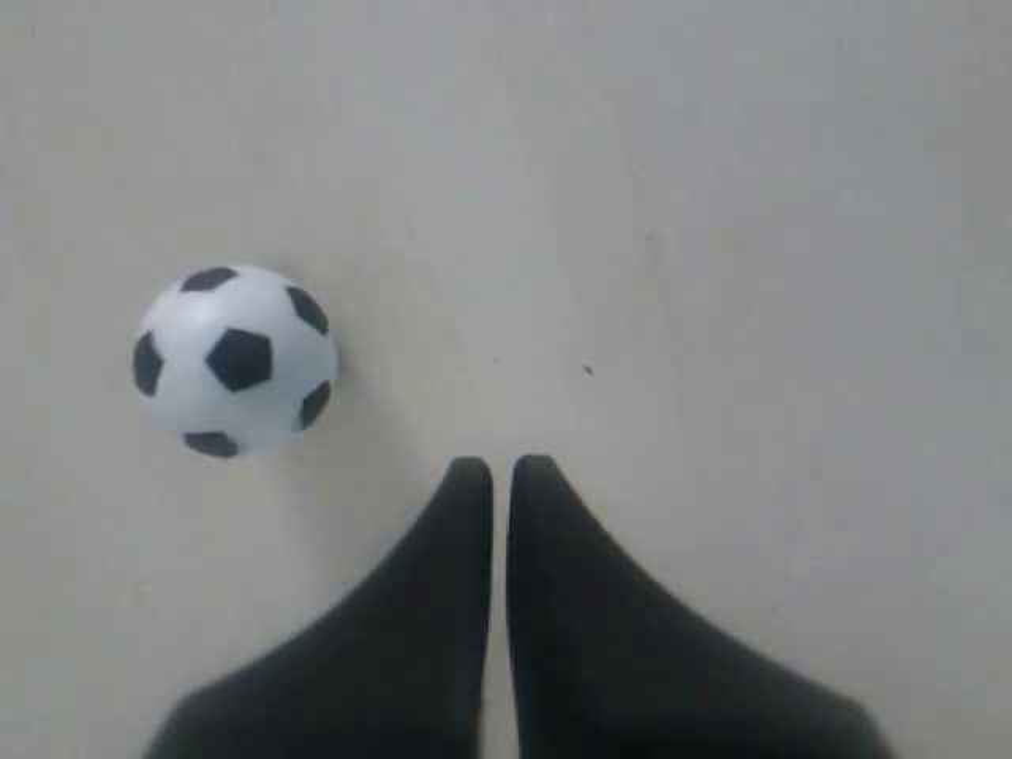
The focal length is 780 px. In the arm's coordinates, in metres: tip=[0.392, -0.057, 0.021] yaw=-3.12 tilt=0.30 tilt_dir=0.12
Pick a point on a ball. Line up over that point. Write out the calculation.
Ball: pixel (233, 348)
Spot straight below the gripper: (568, 435)
Offset right in the image ≈ -0.051 m
Offset up in the image ≈ 0.024 m
Image right, in the arm's axes = (cos(yaw), sin(yaw)) = (cos(-3.12), sin(-3.12)) = (-1.000, -0.022)
Image up, in the arm's axes = (-sin(yaw), cos(yaw)) = (0.022, -1.000)
Move = offset right × image right + offset up × image up = -0.051 × (-1.000, -0.022) + 0.024 × (0.022, -1.000) = (0.052, -0.023) m
Target = tip + move = (0.392, -0.057) + (0.052, -0.023) = (0.444, -0.080) m
Distance to move = √(0.052² + (-0.023)²) = 0.057 m
Already lined up (within 0.02 m)? 0.057 ≥ 0.02, so no
